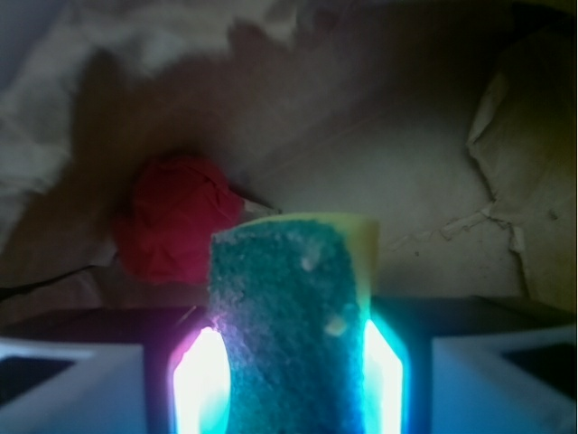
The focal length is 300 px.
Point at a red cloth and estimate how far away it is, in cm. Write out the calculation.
Location: (183, 202)
Opposite edges: (144, 280), (207, 160)
Size in the image = √((207 − 144)² + (280 − 160)²) = 136 px
Actual size ≈ 5.8 cm
Distance = focal length × actual size / size in the image = 300 × 5.8 / 136 = 12.8 cm
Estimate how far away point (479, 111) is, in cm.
11.3
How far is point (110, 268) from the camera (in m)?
0.163
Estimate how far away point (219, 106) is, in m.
0.118
